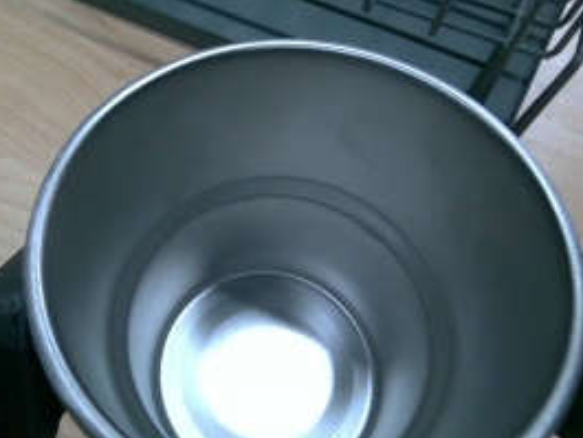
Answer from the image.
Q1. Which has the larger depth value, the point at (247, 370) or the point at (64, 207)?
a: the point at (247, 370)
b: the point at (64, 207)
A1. a

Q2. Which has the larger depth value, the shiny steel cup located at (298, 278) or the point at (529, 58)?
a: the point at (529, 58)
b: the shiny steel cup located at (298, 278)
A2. a

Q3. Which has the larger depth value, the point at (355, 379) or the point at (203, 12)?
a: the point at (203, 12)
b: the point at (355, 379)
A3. a

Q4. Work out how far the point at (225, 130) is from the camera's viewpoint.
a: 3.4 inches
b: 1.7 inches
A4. a

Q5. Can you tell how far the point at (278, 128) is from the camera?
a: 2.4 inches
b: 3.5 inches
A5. b

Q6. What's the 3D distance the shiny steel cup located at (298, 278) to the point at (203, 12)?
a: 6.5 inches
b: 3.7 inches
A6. a

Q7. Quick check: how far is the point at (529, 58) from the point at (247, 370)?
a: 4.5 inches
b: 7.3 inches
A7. b

